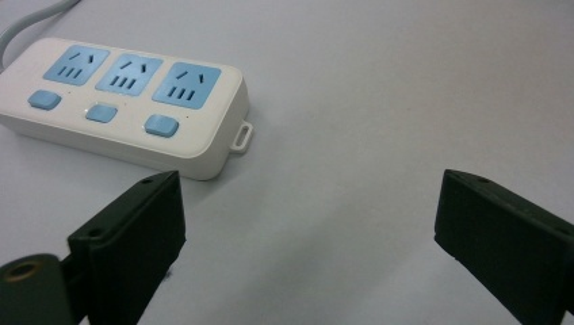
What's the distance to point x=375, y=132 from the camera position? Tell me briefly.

Looks like 7.6 inches.

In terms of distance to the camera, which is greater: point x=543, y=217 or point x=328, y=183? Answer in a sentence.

That's point x=328, y=183.

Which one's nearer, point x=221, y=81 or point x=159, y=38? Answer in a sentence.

Point x=221, y=81 is closer.

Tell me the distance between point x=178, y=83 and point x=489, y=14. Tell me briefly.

About 10.2 inches.

